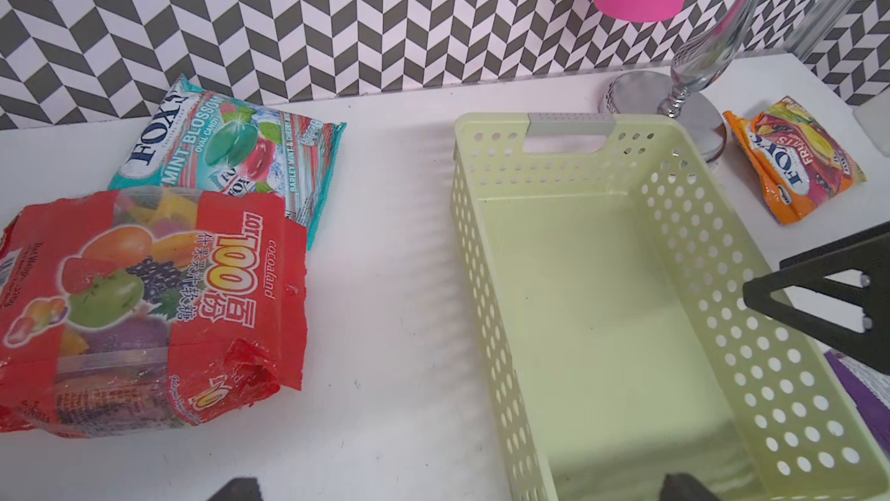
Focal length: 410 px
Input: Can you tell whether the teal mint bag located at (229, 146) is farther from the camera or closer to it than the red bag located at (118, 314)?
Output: farther
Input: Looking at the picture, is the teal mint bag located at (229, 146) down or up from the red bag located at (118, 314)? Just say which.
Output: up
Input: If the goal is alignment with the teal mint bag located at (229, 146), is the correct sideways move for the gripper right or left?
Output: left
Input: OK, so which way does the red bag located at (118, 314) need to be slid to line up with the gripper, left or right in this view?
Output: right
